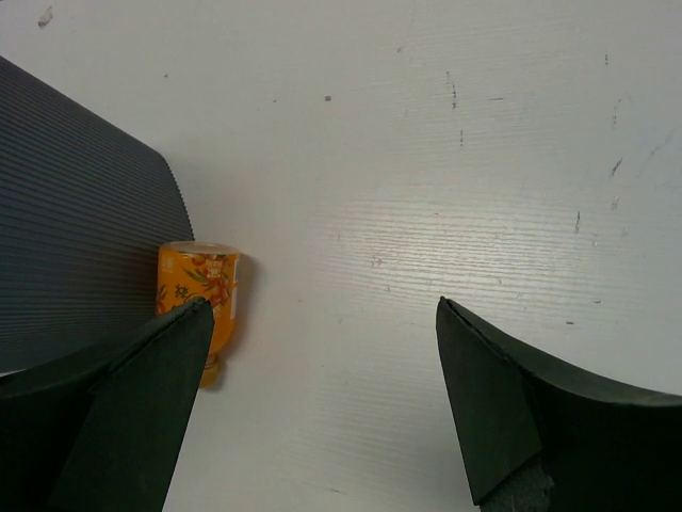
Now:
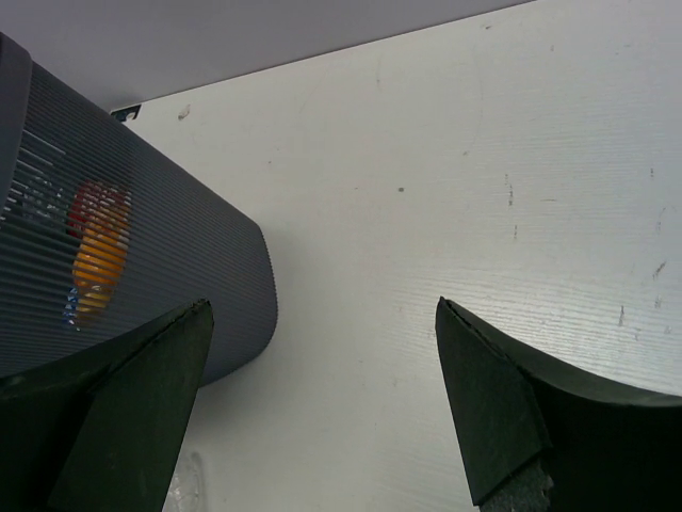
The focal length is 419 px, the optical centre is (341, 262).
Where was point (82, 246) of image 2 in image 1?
out of view
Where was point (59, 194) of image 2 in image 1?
out of view
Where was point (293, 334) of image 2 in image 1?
hidden
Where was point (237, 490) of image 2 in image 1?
hidden
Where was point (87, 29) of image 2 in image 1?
out of view
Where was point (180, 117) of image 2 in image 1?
[41, 24]
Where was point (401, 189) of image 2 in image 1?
[328, 98]
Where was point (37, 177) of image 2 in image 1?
out of view
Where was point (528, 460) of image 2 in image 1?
on the gripper
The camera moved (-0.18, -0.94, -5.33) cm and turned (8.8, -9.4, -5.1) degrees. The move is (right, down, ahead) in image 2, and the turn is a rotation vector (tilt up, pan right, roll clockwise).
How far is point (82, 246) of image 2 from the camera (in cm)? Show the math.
Same point in image 1: out of view, so can't triangulate
Depth ≈ 27.8 cm
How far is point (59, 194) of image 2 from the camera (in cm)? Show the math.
Same point in image 1: out of view, so can't triangulate
Depth ≈ 26.6 cm
